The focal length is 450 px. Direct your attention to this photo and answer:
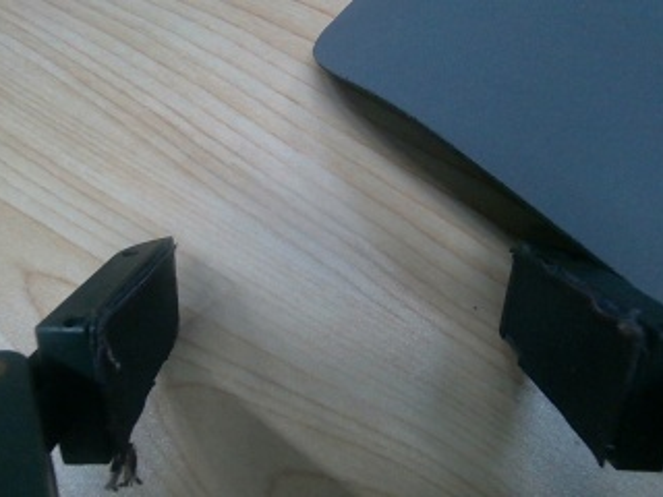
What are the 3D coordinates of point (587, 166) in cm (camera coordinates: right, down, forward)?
(5.2, -1.7, 9.5)

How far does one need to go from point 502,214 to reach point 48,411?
0.111m

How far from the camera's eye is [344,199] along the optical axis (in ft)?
0.401

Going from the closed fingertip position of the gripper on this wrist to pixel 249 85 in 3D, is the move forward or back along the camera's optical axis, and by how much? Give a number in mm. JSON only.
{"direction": "forward", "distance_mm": 27}

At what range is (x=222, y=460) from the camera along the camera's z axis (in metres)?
0.091

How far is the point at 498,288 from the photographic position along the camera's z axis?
0.114 metres

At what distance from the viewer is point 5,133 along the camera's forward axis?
4.93 inches

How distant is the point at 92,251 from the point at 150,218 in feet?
0.054

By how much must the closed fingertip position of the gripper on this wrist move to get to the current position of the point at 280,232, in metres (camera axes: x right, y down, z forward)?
(-0.013, -0.010, 0.003)

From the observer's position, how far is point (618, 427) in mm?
66

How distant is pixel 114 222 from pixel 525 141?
0.326ft

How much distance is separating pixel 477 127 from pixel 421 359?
5.2 cm

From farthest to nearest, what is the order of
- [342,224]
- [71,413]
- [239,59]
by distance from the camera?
[239,59], [342,224], [71,413]

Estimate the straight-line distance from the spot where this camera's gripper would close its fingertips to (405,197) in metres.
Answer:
0.030

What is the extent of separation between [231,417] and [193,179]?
0.064m

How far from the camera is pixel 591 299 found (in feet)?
0.235

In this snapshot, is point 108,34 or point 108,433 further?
point 108,34

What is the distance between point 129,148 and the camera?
0.411 ft

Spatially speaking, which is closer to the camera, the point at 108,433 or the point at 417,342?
the point at 108,433

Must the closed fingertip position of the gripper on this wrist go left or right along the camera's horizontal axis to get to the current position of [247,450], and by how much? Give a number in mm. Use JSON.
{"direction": "left", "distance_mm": 17}

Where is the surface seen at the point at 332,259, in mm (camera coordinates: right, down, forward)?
(0, 3, 114)

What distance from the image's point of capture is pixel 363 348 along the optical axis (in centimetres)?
10.4

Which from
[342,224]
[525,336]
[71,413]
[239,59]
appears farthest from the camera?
[239,59]

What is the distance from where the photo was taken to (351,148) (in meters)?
0.131

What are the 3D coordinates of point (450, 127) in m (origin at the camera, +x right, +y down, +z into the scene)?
(0.025, -0.025, 0.096)

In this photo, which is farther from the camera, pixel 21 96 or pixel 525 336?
pixel 21 96
